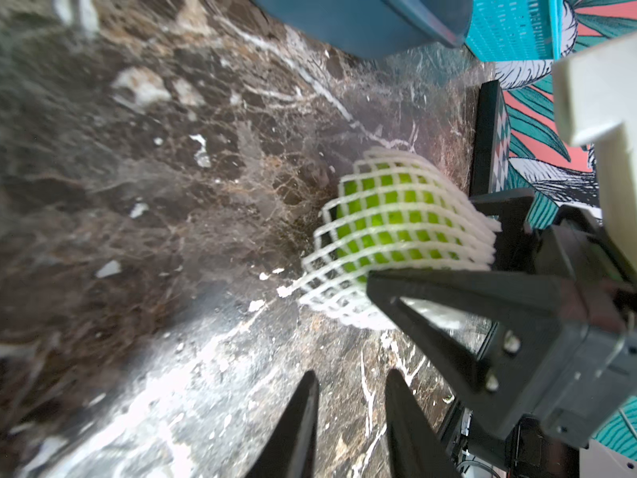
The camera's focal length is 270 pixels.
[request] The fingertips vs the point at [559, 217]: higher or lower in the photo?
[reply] lower
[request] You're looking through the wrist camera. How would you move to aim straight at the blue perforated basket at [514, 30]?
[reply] right: 18.8 cm / up: 14.2 cm
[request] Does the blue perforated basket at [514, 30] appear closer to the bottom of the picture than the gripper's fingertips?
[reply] no
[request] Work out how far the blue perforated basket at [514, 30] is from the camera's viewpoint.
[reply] approx. 30.5 cm
